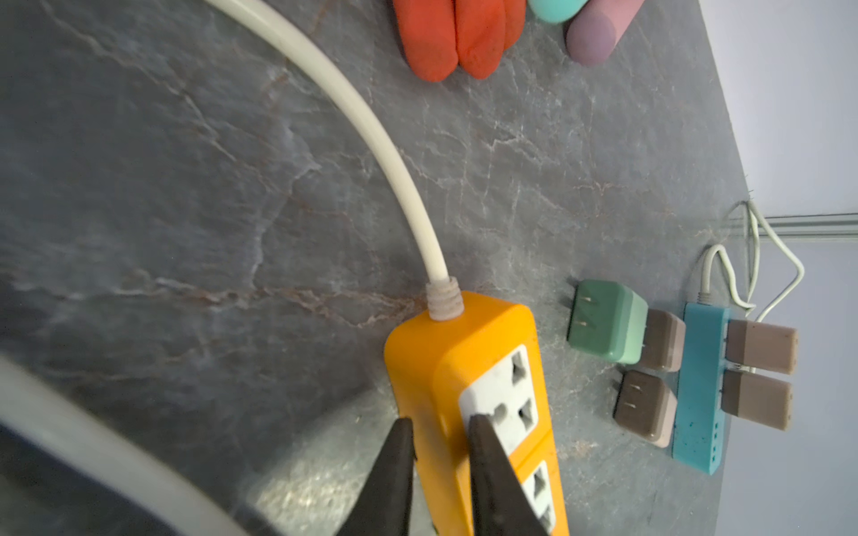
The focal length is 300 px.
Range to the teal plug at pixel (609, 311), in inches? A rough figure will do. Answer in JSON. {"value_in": 7}
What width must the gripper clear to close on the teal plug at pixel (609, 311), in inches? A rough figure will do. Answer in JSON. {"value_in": 2}
